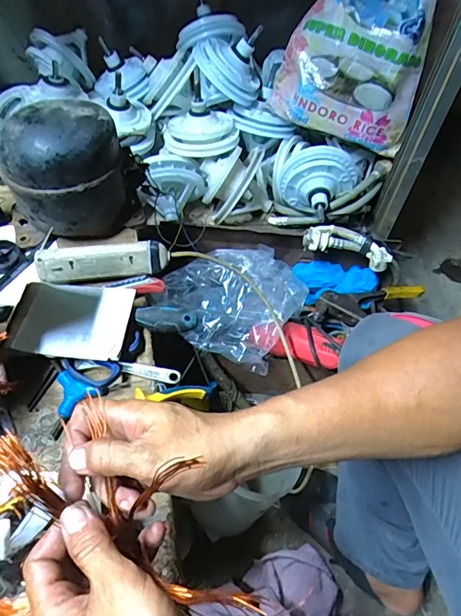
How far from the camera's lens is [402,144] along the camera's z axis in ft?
2.627

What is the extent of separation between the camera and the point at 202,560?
0.689 metres

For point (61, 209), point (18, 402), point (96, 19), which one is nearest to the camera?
point (18, 402)

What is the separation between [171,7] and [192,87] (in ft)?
1.031

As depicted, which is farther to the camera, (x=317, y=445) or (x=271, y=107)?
(x=271, y=107)

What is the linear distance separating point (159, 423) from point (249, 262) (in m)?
0.519

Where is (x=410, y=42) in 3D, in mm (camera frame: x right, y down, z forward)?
(295, -435, 713)

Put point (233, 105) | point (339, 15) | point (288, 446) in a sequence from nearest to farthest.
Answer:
point (288, 446), point (339, 15), point (233, 105)

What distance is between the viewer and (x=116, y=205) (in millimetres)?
646

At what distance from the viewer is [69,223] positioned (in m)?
0.606

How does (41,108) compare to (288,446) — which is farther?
(41,108)

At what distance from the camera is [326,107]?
77.5 centimetres

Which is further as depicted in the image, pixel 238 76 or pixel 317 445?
pixel 238 76

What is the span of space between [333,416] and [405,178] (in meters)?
0.641

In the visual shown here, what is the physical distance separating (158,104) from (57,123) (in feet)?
1.267

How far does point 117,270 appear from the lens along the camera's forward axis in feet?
2.003

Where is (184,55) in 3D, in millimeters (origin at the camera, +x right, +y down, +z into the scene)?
(-95, -526, 911)

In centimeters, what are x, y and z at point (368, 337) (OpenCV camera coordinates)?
(14.2, 3.0, 44.7)

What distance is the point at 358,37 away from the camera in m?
0.728

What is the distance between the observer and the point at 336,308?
806 mm

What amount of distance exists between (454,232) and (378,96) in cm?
61.5

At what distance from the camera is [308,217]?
33.08 inches

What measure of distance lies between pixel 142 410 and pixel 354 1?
2.529ft
